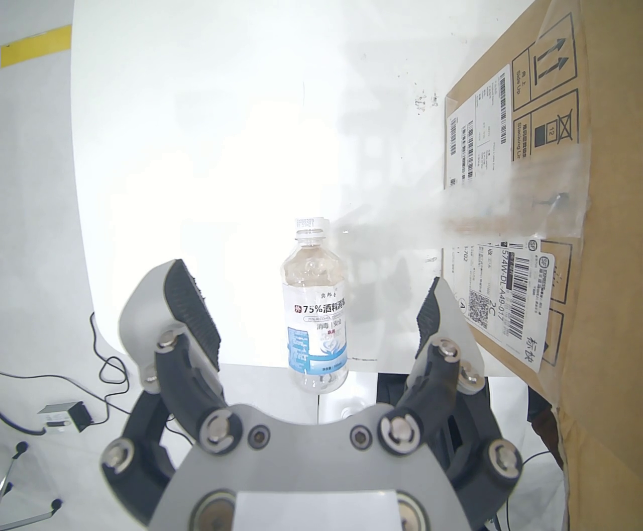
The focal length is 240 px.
Query: Pixel (349, 383) closer than pixel (58, 426)?
Result: Yes.
Query: How far back from the lens is pixel (280, 160) (inches)?
Result: Close to 10.3 in.
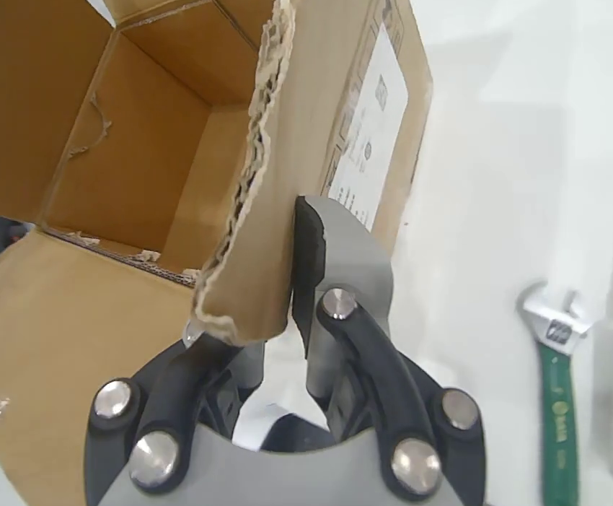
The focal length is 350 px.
Query: Pixel (435, 421) closer than the adjustable wrench near (555, 407)?
Result: Yes.
Query: How far back from the lens is pixel (283, 99) (inches)?
Result: Close to 3.5 in.
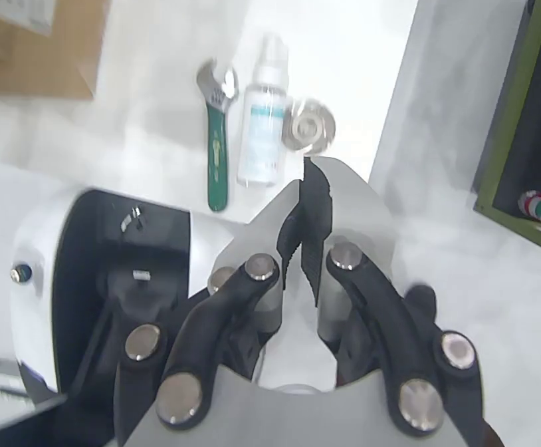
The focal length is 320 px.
Query: The green-handled wrench near (216, 142) closer than pixel (54, 185)?
Result: Yes.
Query: How far back from the lens is the small spray bottle near (262, 130) (inches)?
Result: Close to 11.4 in.
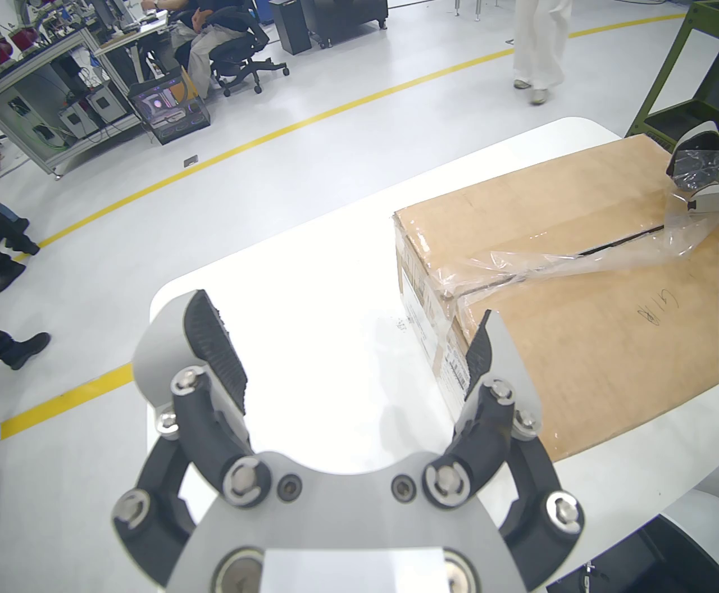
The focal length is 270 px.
Query: The box near (562, 315) closer than pixel (508, 530)?
Result: No.
Query: How far back from the lens is pixel (216, 226) (inches)?
Result: Close to 64.7 in.
